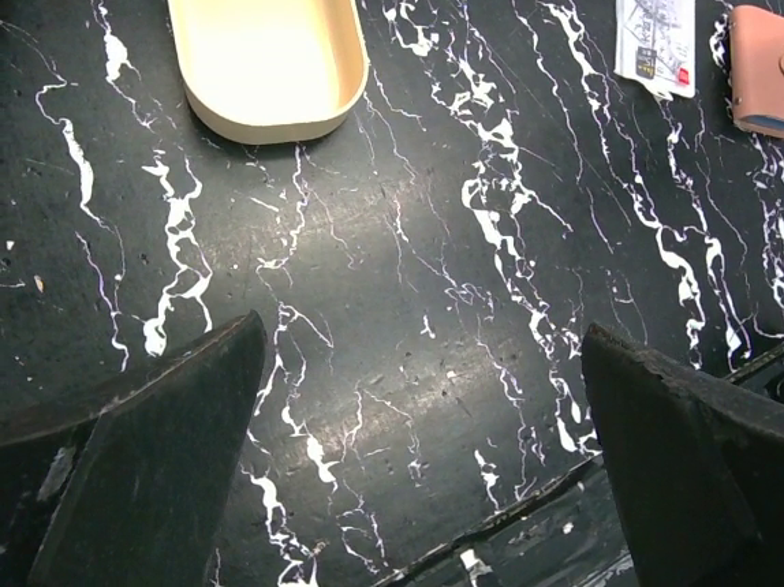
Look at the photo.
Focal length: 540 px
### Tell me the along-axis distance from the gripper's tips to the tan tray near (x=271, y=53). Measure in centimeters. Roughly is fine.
23 cm.

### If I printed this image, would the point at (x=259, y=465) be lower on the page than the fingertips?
Yes.

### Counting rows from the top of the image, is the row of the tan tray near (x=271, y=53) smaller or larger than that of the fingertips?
Smaller.

